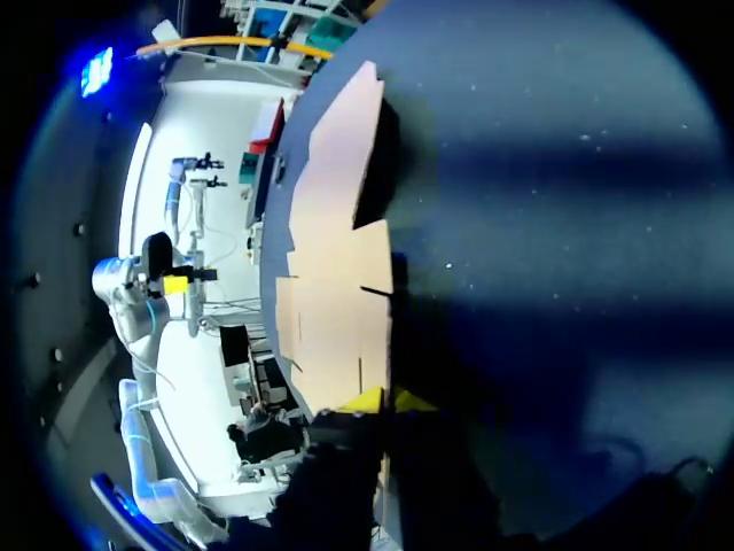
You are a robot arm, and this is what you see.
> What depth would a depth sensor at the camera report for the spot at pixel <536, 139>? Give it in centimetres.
7.3
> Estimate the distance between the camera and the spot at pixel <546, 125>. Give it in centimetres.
6.7
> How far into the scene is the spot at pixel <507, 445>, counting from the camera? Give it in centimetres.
8.6
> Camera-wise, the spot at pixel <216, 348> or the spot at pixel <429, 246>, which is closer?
spot at pixel <429, 246>
